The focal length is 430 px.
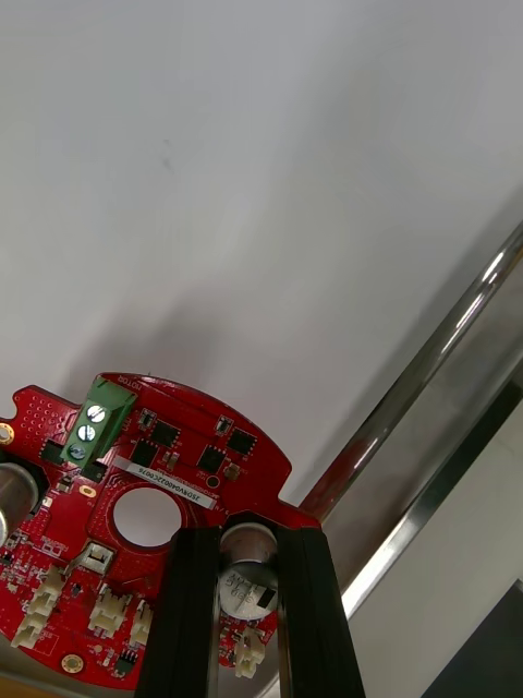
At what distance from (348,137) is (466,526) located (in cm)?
17.7

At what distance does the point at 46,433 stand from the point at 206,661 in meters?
0.065

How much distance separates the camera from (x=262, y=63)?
0.131 metres

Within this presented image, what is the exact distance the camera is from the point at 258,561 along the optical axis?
9.6cm

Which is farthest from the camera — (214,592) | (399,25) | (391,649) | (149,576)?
(391,649)

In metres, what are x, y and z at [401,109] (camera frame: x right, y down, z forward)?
(0.051, -0.077, 0.143)

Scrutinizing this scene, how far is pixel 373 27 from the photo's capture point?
135 millimetres

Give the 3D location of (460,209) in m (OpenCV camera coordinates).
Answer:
(0.077, -0.047, 0.156)

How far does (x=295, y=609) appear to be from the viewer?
0.080 m

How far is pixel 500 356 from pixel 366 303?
0.049 metres

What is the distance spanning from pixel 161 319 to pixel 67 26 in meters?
0.087

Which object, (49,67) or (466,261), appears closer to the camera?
(49,67)

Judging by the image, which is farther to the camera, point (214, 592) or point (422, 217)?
point (422, 217)

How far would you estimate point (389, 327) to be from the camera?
0.527 feet

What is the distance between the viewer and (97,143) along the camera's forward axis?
12.7cm

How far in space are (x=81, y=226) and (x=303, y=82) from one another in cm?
8.3

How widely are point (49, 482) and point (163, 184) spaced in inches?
3.60

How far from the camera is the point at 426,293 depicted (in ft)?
0.528

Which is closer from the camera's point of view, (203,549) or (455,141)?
(203,549)

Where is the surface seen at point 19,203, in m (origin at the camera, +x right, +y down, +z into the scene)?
(-0.069, -0.040, 0.126)

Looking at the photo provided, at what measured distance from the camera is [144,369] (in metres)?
0.145

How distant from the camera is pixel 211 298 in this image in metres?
0.145

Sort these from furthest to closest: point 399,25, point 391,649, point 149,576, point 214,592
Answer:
point 391,649
point 399,25
point 149,576
point 214,592
